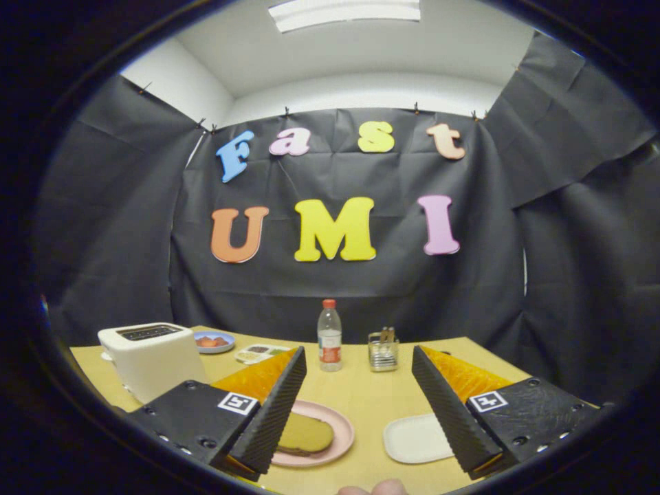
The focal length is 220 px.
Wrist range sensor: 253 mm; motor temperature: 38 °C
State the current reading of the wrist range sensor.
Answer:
The wrist range sensor reads 253 mm.
how much deeper in the frame is point (430, 311) than the tan tabletop at (359, 405)
A rough figure will do.
Answer:
54 cm
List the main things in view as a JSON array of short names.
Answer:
["white toaster", "bottle with red cap", "clear container", "pink plate", "brownish bread-like item", "white dish", "blue plate with reddish food", "wooden table", "colourful wall letters", "black fabric", "gripper jaws", "ceiling light"]
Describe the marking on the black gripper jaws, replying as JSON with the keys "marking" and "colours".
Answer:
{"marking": "square fiducial-style tag on each jaw", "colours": ["black", "white"]}
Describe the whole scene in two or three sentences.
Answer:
A light wooden table stands in front of walls draped with black fabric, where colourful letters spell "Fast UMI". On the table are a white toaster, a bottle with a red cap, a pink plate with a brownish, bread-like item, a white dish and a few other small items. Two black gripper jaws with orange inner parts reach in from the bottom of the view.
